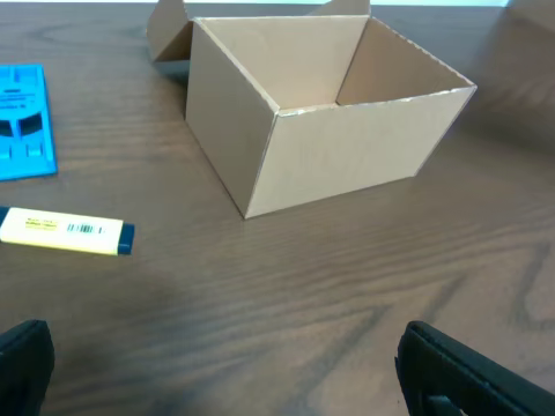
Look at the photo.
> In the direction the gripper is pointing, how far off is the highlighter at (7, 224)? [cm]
about 13.8 centimeters
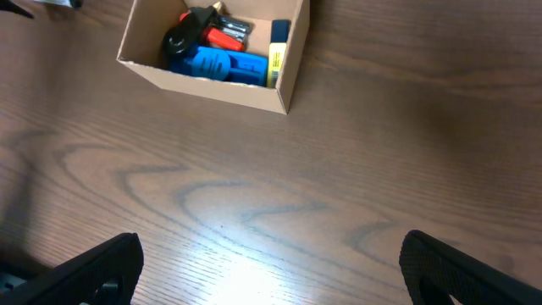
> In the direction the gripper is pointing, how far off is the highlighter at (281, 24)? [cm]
about 33.9 centimeters
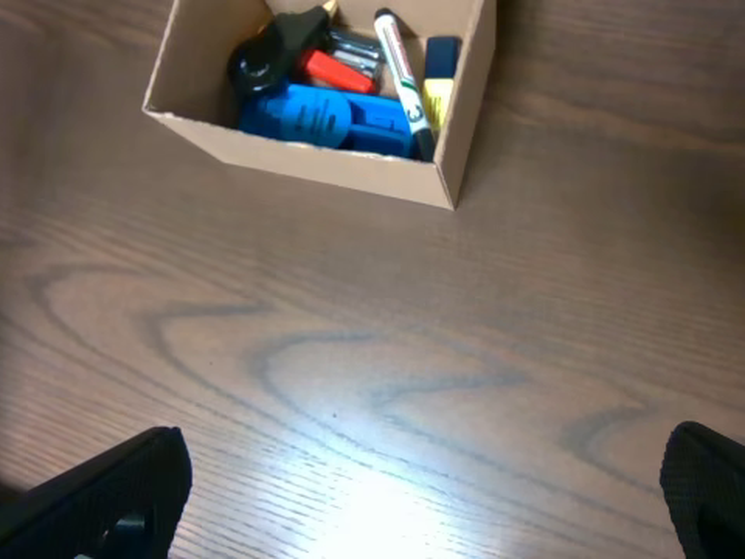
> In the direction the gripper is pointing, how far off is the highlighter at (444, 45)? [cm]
about 33.9 centimeters
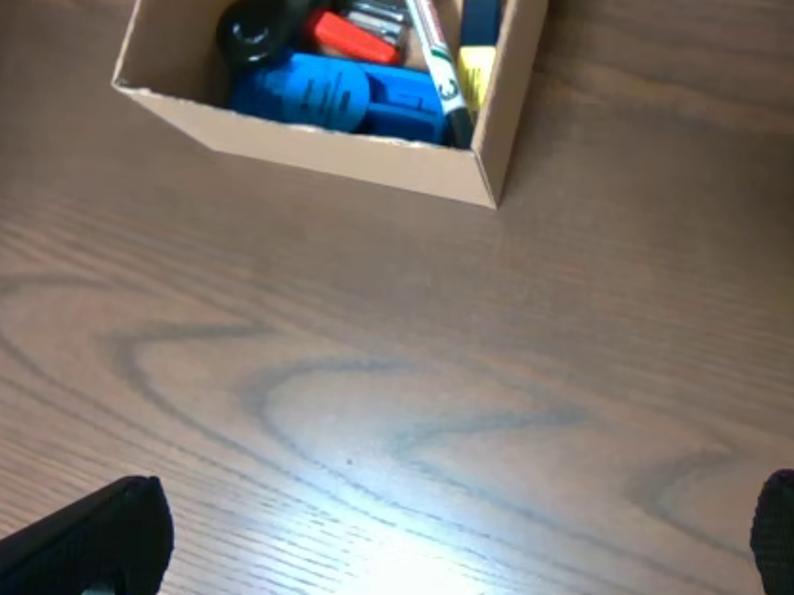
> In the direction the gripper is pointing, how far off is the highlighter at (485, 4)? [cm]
about 33.9 centimeters
